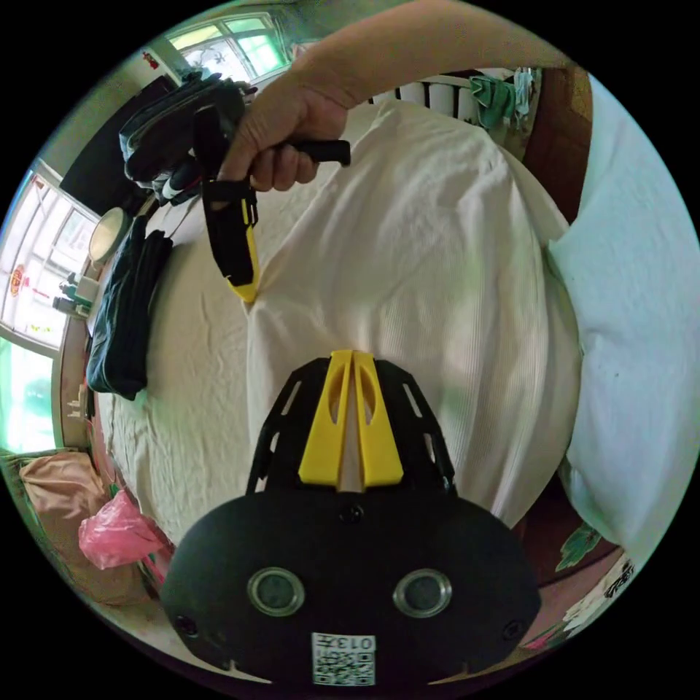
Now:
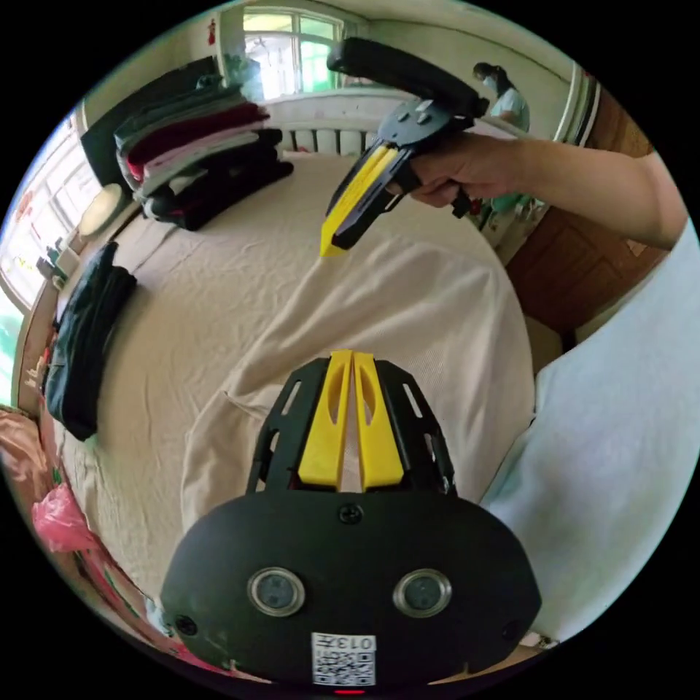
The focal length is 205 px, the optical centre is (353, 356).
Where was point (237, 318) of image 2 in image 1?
[289, 213]
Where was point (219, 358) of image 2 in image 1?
[279, 242]
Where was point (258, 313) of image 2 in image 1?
[308, 203]
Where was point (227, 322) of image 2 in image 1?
[281, 219]
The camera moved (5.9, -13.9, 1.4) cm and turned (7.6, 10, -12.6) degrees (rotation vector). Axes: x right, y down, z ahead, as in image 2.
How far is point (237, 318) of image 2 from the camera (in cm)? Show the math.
Same point in image 1: (289, 213)
Lens distortion: too large to triangulate
Estimated depth ~ 23.7 cm
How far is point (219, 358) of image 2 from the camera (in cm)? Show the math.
Same point in image 1: (279, 242)
Lens distortion: too large to triangulate
Estimated depth ~ 21.8 cm
